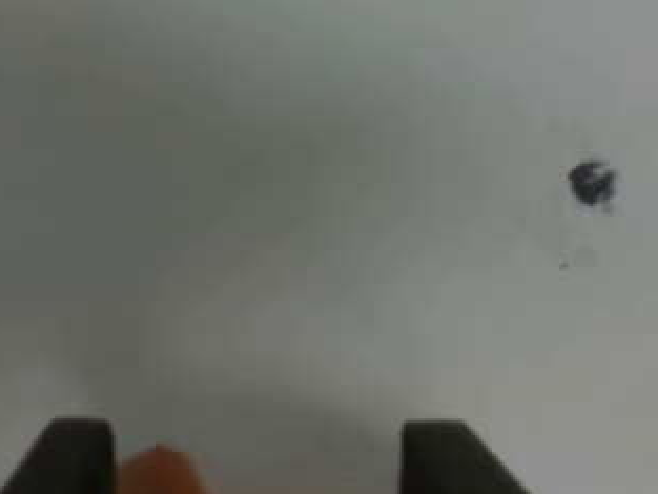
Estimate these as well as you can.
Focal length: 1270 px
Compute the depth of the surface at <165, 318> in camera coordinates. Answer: 19.2 cm
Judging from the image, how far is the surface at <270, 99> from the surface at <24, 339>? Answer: 5.3 cm
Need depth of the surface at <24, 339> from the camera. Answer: 18.8 cm
